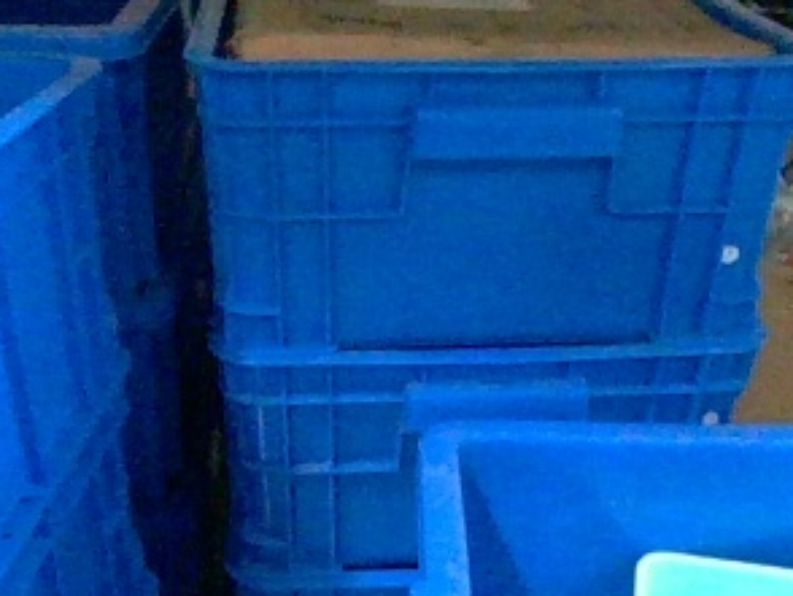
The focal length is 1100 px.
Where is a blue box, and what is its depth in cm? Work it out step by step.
Pixel: (397, 203)
Edge pixels: (206, 148), (786, 148)
Apparent size = 786 − 206 = 580 px
Physical size ≈ 30.3 cm
Distance from the camera = focal length × physical size / apparent size = 1100 × 30.3 / 580 = 57.5 cm
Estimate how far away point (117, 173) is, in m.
0.559
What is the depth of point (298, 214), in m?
0.565
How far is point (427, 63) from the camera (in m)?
0.531
